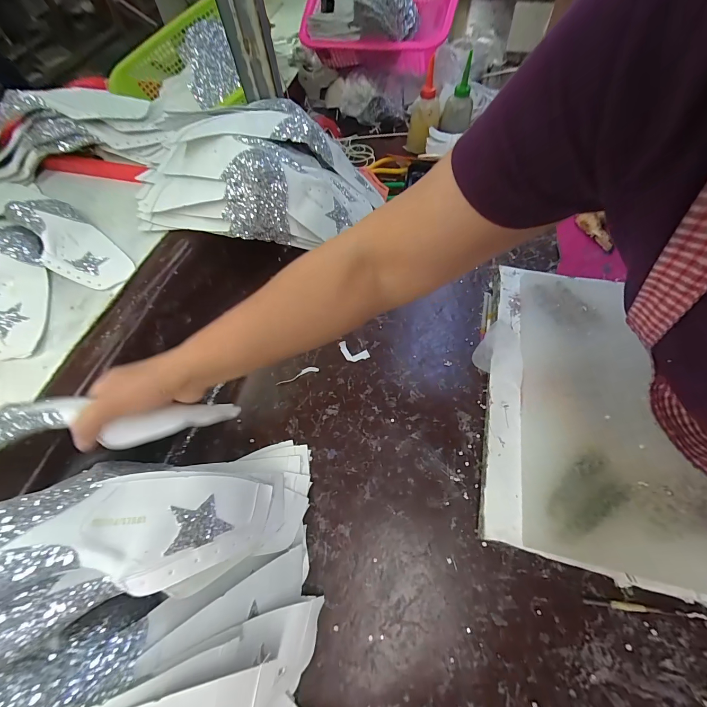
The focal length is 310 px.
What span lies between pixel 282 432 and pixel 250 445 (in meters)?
0.043

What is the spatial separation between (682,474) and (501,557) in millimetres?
211

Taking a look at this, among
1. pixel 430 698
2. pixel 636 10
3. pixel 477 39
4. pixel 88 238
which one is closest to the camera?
pixel 636 10

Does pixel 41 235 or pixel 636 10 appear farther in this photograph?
pixel 41 235

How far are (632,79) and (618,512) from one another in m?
0.368

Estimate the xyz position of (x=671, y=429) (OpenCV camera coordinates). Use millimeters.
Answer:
(288, 69, 282)

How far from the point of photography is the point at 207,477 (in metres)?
0.307

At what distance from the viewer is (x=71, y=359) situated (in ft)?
1.319

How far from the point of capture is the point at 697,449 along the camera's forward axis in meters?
0.278

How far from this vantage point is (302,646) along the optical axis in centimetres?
30.0

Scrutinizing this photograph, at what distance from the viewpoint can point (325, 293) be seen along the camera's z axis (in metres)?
0.288

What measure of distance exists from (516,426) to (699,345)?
190 millimetres

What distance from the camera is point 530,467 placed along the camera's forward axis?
1.165 feet

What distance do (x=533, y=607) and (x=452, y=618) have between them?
0.084 m

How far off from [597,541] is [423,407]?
0.219 metres

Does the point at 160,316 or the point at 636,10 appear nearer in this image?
the point at 636,10

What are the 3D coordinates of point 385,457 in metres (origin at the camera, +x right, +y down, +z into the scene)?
(0.040, 0.133, 0.400)

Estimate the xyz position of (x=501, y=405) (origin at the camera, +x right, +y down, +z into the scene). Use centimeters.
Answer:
(18.8, 6.6, 39.7)

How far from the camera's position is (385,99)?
726 mm

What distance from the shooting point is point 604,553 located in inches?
11.88

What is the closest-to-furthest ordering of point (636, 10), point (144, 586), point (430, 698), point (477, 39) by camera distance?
1. point (636, 10)
2. point (144, 586)
3. point (430, 698)
4. point (477, 39)

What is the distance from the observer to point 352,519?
1.204 ft

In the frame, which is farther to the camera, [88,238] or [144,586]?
[88,238]
